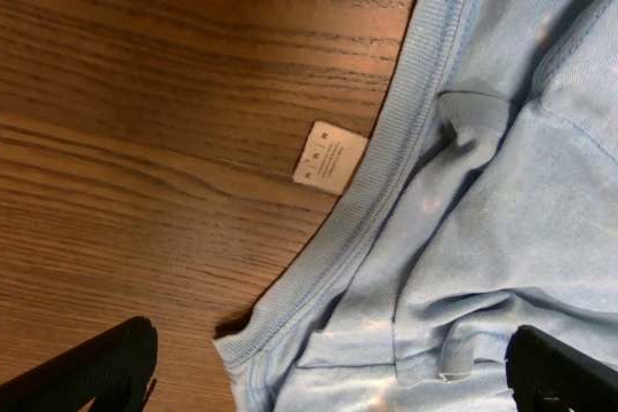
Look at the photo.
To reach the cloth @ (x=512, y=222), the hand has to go right.
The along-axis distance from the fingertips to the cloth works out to seventy-six millimetres.
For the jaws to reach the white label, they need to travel one millimetre right, twenty-seven millimetres up and seventy-three millimetres forward.
